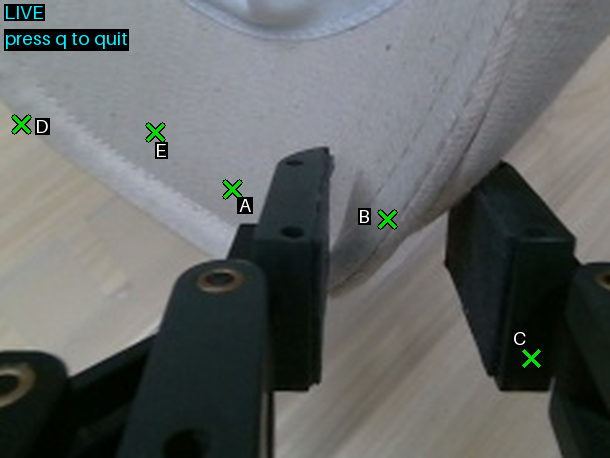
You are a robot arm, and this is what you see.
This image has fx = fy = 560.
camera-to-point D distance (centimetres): 35.5
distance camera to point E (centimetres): 18.7
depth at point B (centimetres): 10.2
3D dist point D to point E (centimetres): 21.1
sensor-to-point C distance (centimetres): 8.4
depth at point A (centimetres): 17.5
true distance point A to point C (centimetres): 11.3
